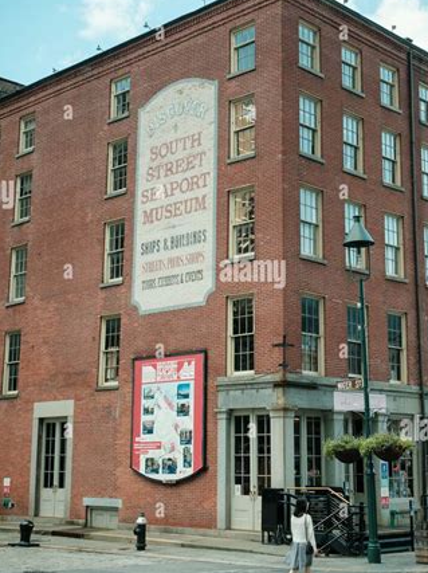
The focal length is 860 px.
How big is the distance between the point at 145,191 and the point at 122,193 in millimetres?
1210

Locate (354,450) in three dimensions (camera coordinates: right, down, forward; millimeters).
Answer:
(3463, 4026, 20865)

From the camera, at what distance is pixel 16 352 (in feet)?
113

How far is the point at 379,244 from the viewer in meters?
29.2

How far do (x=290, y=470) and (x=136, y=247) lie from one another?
10045 mm

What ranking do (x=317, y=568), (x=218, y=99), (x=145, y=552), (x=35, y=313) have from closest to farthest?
(x=317, y=568) < (x=145, y=552) < (x=218, y=99) < (x=35, y=313)

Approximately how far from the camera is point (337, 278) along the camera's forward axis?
2689 cm

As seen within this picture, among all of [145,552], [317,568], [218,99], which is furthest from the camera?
[218,99]

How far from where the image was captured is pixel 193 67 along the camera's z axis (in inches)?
1148

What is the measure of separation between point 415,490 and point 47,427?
1363 cm

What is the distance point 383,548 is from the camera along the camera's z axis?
22260 millimetres

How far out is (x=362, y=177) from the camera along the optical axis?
28.9 metres

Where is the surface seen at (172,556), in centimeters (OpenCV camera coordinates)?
(-104, 673, 2132)

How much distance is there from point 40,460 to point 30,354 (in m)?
4.12

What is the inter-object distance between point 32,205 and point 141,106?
23.0 ft

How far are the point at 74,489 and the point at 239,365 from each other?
8494mm

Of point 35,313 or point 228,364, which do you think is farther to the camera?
point 35,313

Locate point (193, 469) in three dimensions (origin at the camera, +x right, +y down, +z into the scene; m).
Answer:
(-0.60, 5.48, 25.65)

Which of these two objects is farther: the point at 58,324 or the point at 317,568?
the point at 58,324

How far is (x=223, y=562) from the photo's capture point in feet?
64.7

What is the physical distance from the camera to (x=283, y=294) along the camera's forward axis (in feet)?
80.7

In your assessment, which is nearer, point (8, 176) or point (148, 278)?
point (148, 278)

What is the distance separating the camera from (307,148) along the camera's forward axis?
89.3 feet
